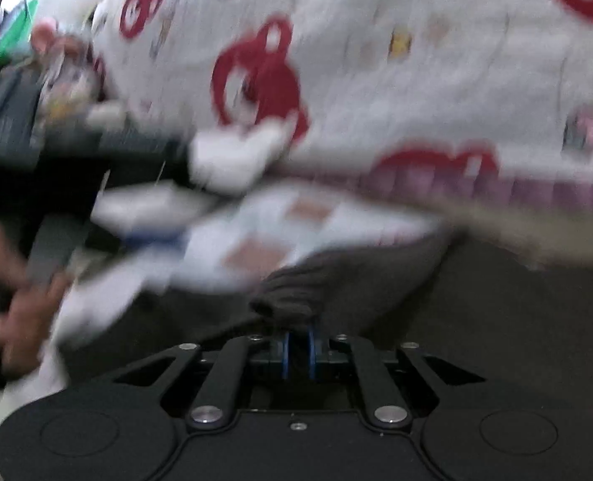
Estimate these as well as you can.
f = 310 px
From where the picture was taken, point (319, 108) is about 47.7 cm away.
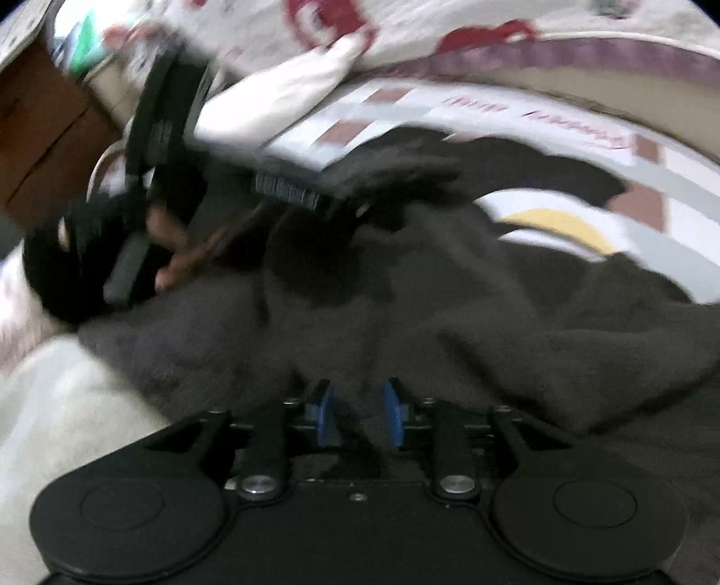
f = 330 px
From where the picture was taken, point (394, 97) is about 49.9 cm away.
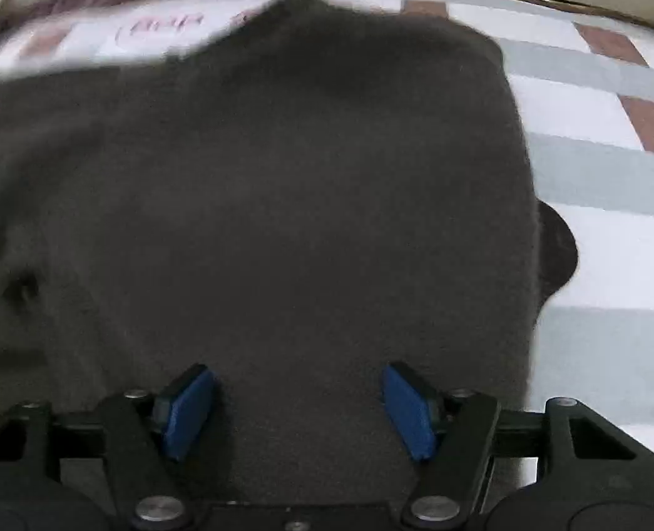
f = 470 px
From where the picture was taken, point (497, 423) is about 8.6 cm away.
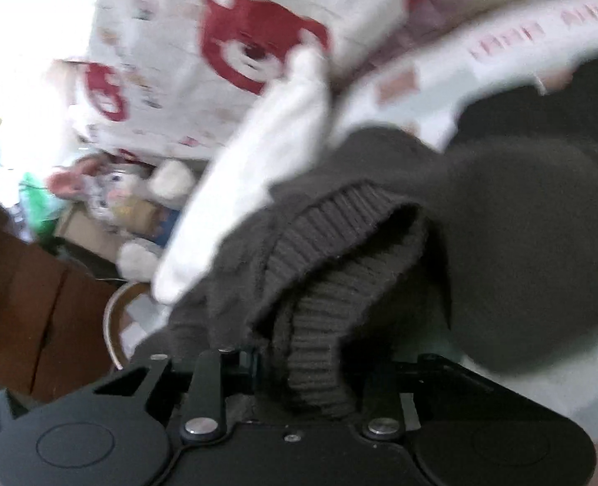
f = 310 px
From where the picture was taken, point (542, 128) is about 16.1 cm away.
